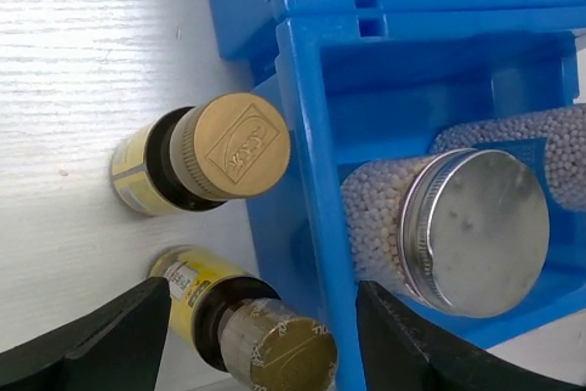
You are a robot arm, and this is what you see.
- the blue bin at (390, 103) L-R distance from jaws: right: 0.080 m
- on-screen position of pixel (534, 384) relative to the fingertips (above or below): below
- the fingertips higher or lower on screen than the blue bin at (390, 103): lower
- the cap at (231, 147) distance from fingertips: 0.048 m
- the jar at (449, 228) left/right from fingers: right: 0.060 m
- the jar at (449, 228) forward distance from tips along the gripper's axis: 0.017 m
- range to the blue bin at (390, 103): 0.320 m
